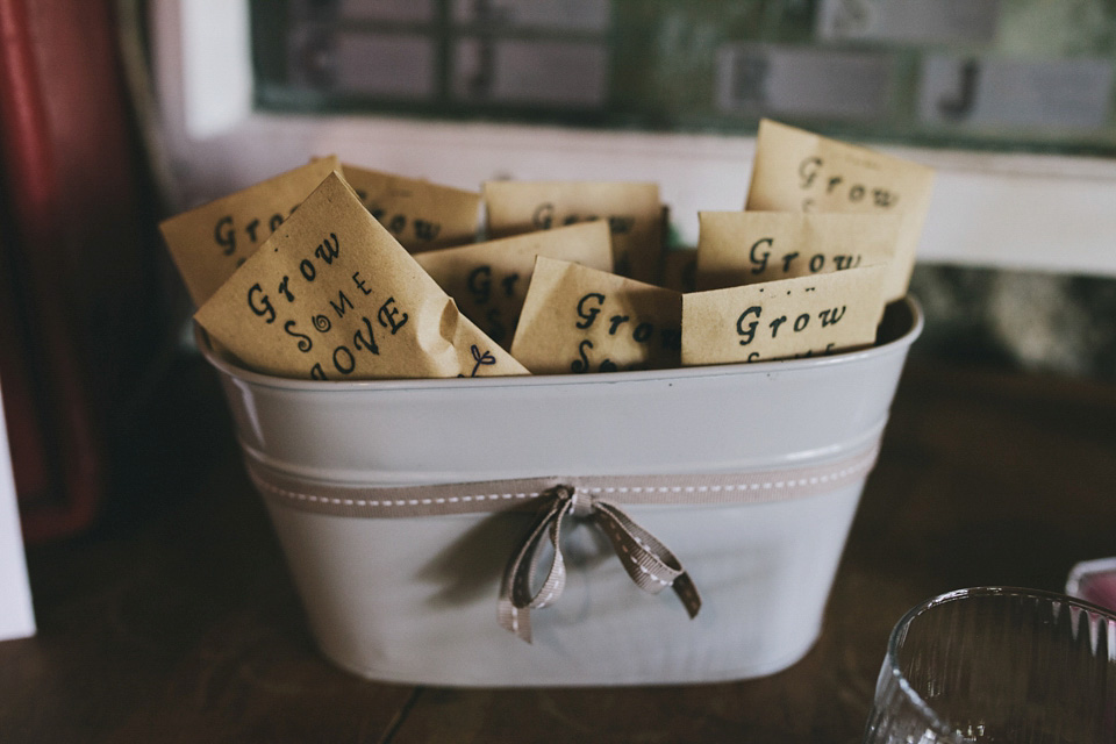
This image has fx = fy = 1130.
### length the rim of metal bucket at (595, 376) please
Roughly is fine.
About 0.25 m

### What size is the brown paper seed packet at (343, 303) along its longest edge? Roughly is fine.
About 0.11 m

### width of the ribbon bow? Roughly is fine.
About 0.06 m

### Give your best guess for how wide the brown paper seed packet at (343, 303) is. Roughly is fine.
About 0.06 m

### What is the depth value of the rim of metal bucket at (595, 376)? Roughly is fine.
About 0.40 m

